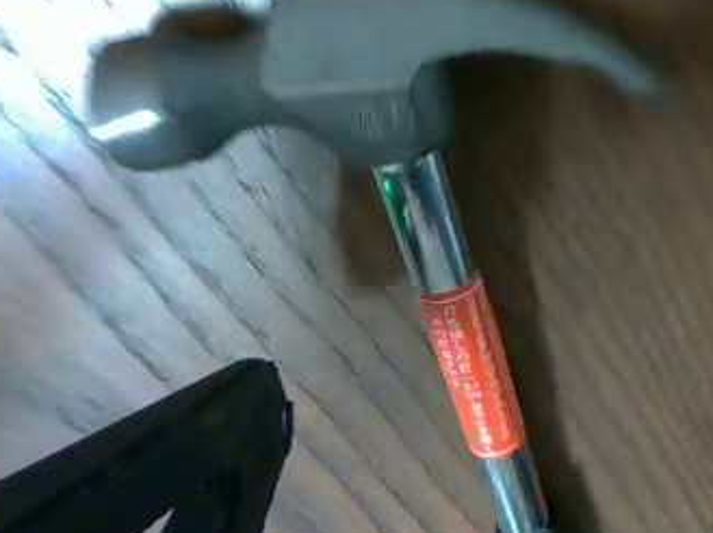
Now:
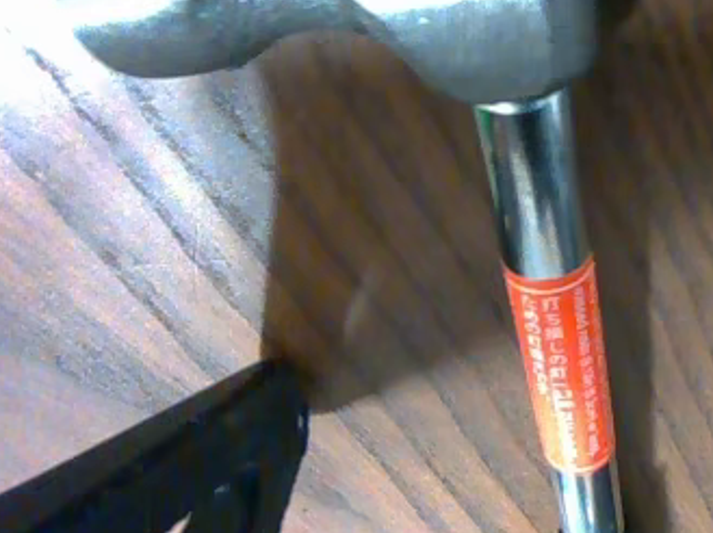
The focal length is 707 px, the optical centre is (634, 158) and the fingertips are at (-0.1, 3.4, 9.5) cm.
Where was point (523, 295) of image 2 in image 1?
[429, 307]
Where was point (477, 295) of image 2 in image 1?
[405, 325]
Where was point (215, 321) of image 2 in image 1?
[195, 367]
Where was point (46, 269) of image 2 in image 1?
[59, 337]
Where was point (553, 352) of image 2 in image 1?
[458, 350]
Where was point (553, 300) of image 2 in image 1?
[452, 307]
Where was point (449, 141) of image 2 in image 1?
[366, 205]
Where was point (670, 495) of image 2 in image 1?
[592, 490]
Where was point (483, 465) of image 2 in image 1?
[427, 477]
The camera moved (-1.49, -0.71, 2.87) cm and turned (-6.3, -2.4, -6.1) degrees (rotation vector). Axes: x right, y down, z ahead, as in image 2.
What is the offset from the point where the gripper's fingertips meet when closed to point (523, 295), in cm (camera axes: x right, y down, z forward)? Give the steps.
Match in image 1: (429, 307)
Lens distortion: small
With the camera's turn undone = (429, 307) rotated by (6.3, 2.4, 6.1) degrees = (453, 206)
Shift in y = 206 − 295 = -89 px
Pixels from centre = 206 − 158 = 48 px
Depth = (focal length × move down − pixels from centre × move ahead) ÷ shift = (707 × (-0.71) − 48 × 2.87) ÷ (-89) = (-501.97 − 137.76) ÷ (-89) = -639.73 ÷ (-89) = 7.2 cm
Right of the camera = (x − centre x) × depth ÷ focal length = (523 − 634) × 7.2 ÷ 707 = -1.1 cm
Down from the camera = (y − centre y) × depth ÷ focal length = (295 − 158) × 7.2 ÷ 707 = 1.4 cm
From the fingertips = (right, down, depth) − fingertips = (-1.1, 1.4, 7.2) − (-0.1, 3.4, 9.5) = (-1.0, -2.0, -2.3) cm
Would the fingertips close on that exact spot? no
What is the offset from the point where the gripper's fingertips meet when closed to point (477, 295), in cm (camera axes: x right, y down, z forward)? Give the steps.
Match in image 1: (405, 325)
Lens distortion: small
With the camera's turn undone = (405, 325) rotated by (6.3, 2.4, 6.1) degrees = (429, 220)
Shift in y = 220 − 295 = -75 px
Pixels from centre = 220 − 158 = 62 px
Depth = (focal length × move down − pixels from centre × move ahead) ÷ shift = (707 × (-0.71) − 62 × 2.87) ÷ (-75) = (-501.97 − 177.94) ÷ (-75) = -679.91 ÷ (-75) = 9.1 cm
Right of the camera = (x − centre x) × depth ÷ focal length = (477 − 634) × 9.1 ÷ 707 = -2.0 cm
Down from the camera = (y − centre y) × depth ÷ focal length = (295 − 158) × 9.1 ÷ 707 = 1.8 cm
From the fingertips = (right, down, depth) − fingertips = (-2.0, 1.8, 9.1) − (-0.1, 3.4, 9.5) = (-1.9, -1.6, -0.4) cm
Would the fingertips close on that exact spot? maybe
